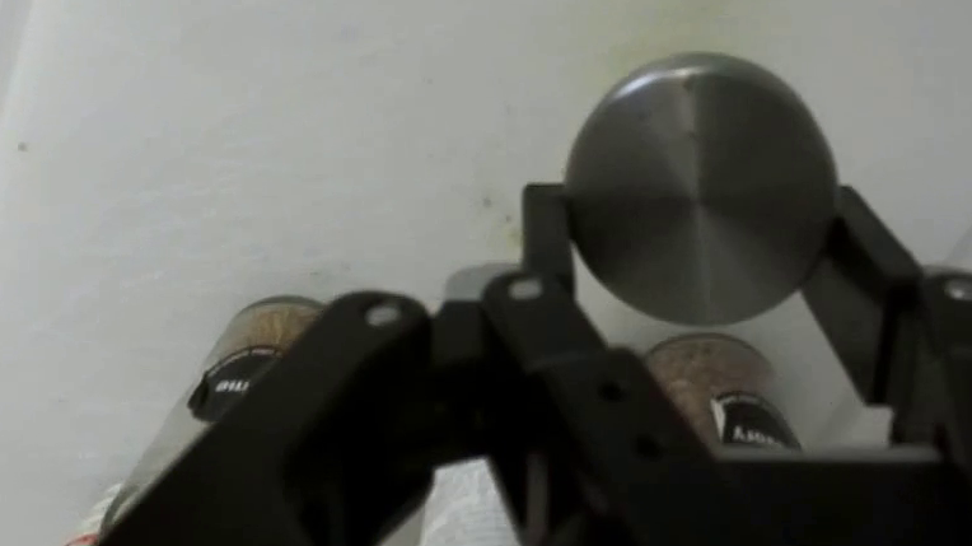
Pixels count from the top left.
Query: What does the lid-like metal disc measure across?
(1) 6.9cm
(2) 4.4cm
Result: 2
Query: Find the depth of the lid-like metal disc.
(1) 24.9cm
(2) 14.6cm
Result: 2
